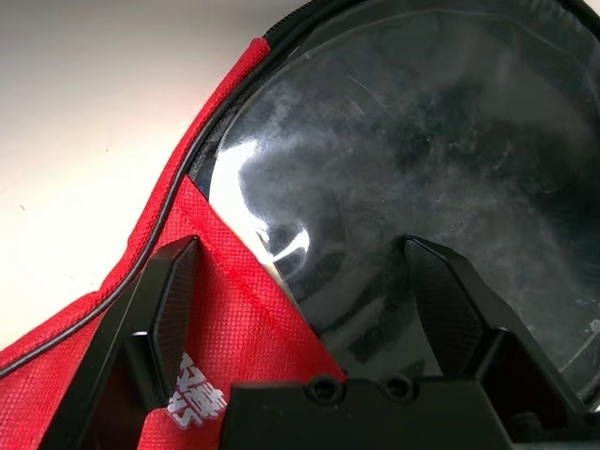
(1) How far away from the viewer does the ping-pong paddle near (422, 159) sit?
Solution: The ping-pong paddle near (422, 159) sits about 5.5 inches away.
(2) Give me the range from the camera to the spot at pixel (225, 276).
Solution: Estimated at 5.1 inches.
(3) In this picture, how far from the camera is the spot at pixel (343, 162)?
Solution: Estimated at 5.4 inches.
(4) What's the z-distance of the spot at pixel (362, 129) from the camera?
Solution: Roughly 5.4 inches from the viewpoint.
